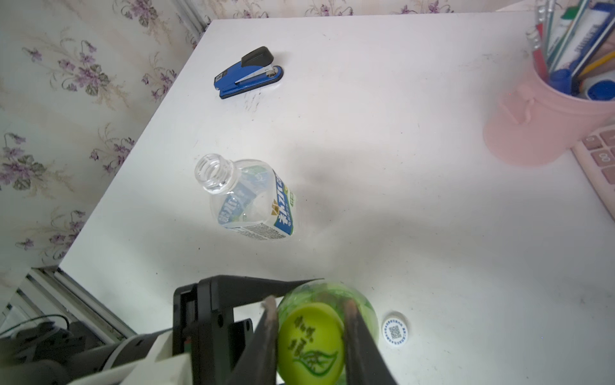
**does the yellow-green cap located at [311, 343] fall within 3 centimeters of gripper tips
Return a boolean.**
true

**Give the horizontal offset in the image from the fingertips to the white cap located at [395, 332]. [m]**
It comes to 0.102 meters to the right.

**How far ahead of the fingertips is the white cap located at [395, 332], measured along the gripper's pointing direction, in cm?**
10.2 centimeters more.

